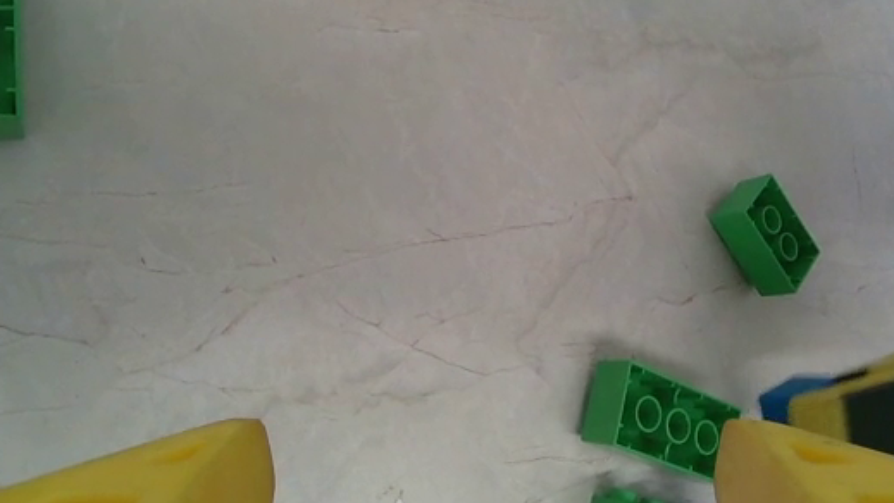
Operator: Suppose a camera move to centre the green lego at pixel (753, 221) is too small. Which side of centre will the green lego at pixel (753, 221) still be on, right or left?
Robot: right
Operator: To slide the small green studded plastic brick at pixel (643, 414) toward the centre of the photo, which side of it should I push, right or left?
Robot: right
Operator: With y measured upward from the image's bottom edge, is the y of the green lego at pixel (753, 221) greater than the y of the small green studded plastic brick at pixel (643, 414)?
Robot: yes
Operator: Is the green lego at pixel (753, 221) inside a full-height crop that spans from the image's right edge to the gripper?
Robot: yes
